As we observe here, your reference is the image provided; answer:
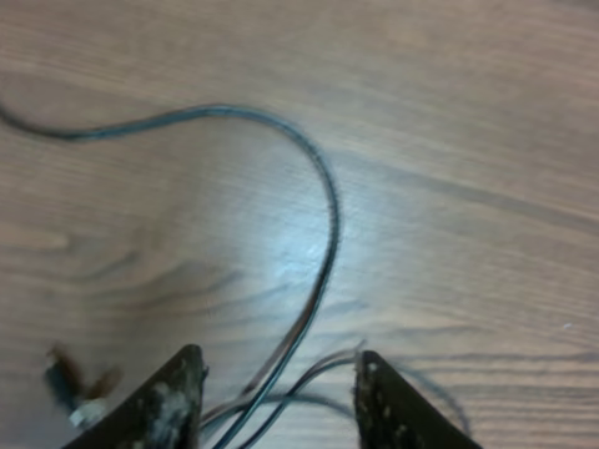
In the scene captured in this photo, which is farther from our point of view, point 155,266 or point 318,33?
point 318,33

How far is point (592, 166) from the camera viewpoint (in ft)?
0.989

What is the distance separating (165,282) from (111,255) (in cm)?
3.5

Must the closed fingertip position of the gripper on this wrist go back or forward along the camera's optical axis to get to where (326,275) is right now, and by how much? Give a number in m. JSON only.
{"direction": "forward", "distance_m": 0.163}

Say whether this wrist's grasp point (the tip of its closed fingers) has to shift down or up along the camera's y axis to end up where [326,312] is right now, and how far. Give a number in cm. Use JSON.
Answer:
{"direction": "down", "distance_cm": 2.2}

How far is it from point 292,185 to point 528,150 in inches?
6.80

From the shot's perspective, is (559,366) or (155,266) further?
(559,366)

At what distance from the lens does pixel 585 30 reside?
30.6 centimetres

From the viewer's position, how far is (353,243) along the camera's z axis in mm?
263

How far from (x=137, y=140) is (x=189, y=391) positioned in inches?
7.70

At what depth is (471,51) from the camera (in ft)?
0.938

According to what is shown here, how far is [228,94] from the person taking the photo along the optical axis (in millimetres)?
251

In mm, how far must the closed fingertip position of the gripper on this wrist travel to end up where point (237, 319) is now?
157

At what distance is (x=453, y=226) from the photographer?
278 mm

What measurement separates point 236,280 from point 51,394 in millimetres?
123

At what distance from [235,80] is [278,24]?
4.7cm

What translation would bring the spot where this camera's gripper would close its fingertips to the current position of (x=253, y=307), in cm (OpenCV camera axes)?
(-2.4, 1.7, 15.4)

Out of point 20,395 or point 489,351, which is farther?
point 489,351

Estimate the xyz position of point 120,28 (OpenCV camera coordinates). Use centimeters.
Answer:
(-10.8, -11.9, 24.0)

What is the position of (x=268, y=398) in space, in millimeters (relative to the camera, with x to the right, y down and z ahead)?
(-19, 107, 248)

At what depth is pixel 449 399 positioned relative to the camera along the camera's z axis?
0.893ft

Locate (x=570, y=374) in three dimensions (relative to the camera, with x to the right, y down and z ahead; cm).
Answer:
(19.2, 10.7, 29.1)

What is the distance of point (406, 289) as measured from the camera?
0.269 m

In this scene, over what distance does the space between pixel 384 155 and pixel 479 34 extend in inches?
4.50

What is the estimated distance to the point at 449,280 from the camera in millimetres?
275
